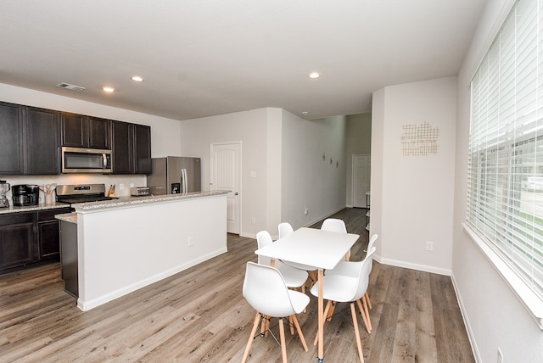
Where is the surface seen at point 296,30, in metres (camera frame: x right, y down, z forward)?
(0.22, -1.34, 2.28)

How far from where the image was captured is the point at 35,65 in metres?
3.03

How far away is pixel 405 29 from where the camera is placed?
2244mm

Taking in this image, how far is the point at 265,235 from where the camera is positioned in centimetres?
251

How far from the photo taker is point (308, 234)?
2832 millimetres

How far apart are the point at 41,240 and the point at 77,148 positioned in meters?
1.48

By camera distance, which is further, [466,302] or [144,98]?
[144,98]

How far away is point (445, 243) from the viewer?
3.48 m

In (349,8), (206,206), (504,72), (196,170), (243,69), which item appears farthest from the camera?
(196,170)

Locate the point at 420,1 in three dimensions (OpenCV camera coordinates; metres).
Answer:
(1.10, -1.33, 1.88)

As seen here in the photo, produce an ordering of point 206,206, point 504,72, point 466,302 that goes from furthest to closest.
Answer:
point 206,206
point 466,302
point 504,72

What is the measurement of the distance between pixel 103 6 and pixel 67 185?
138 inches

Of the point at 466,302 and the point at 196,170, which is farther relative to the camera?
the point at 196,170

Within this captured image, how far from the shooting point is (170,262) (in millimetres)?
3432

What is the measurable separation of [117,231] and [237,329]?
1.68 m

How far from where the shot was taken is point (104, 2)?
6.26 feet

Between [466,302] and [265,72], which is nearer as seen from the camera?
[466,302]

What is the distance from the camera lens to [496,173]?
5.87 feet

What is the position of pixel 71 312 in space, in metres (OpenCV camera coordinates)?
(-1.97, 1.29, 2.52)

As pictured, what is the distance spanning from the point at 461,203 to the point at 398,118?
1481 mm

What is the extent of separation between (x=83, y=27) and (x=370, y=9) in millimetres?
2424

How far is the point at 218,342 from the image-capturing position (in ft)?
6.95

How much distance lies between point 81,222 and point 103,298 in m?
0.85
